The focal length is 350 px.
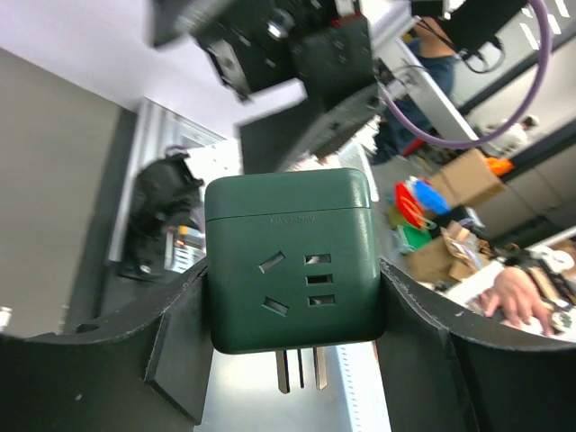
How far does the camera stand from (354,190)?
114 millimetres

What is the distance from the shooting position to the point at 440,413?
0.238ft

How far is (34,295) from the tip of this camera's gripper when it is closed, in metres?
0.419

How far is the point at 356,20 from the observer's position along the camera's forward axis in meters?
0.208

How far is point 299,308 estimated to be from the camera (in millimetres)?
107

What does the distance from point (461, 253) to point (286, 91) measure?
2546mm

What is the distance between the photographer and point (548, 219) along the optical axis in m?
4.089

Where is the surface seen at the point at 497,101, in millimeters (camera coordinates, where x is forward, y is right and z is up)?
(4114, 2419, 1363)

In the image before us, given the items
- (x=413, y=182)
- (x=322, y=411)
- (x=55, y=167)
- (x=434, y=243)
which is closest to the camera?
(x=55, y=167)

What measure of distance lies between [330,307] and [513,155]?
4640mm

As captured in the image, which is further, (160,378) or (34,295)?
(34,295)

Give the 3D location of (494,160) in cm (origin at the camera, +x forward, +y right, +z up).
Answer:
(393.2, 227.7, 63.1)

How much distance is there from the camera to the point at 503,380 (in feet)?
0.170

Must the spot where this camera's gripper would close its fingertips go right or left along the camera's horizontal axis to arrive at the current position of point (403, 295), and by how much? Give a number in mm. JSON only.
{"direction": "right", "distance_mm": 29}

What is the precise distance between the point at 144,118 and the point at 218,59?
55.1 centimetres

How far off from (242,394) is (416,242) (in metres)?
2.896

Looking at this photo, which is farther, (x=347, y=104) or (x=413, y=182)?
(x=413, y=182)

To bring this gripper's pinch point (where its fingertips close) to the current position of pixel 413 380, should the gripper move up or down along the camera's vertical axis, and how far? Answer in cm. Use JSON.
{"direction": "down", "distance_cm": 2.2}

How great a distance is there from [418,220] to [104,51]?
3072 millimetres

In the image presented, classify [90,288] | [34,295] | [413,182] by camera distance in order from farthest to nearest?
[413,182] > [90,288] > [34,295]

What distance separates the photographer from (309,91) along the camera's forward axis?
0.234 metres

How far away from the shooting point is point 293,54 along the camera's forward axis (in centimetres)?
21.7

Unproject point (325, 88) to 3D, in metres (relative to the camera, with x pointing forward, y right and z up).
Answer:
(0.233, 0.022, 0.085)

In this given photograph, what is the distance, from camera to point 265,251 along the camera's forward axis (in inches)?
4.28

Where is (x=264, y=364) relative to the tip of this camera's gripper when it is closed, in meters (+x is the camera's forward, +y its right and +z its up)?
(0.441, -0.049, -0.229)

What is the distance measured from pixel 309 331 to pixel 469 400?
0.173 feet

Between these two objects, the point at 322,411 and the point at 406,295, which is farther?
the point at 322,411
